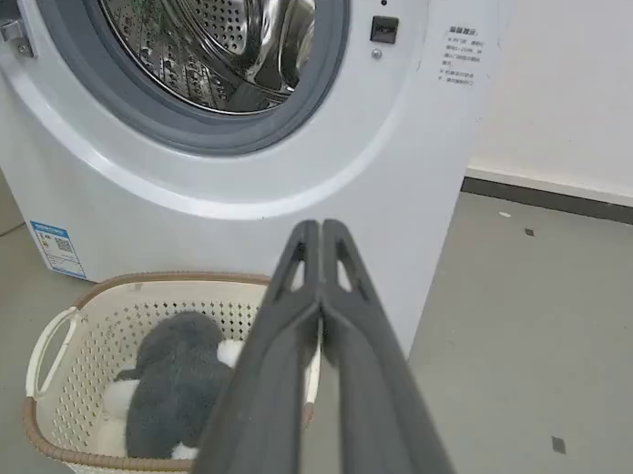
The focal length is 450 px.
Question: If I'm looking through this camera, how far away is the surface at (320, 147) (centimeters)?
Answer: 47.2 centimeters.

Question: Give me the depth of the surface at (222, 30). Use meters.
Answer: 0.803 meters.

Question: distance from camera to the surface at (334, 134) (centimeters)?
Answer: 45.8 centimeters.

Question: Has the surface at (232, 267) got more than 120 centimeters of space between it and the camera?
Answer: No.

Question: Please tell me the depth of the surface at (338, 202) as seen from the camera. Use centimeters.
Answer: 48.9 centimeters.

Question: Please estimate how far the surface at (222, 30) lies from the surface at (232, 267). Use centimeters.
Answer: 47.1 centimeters.

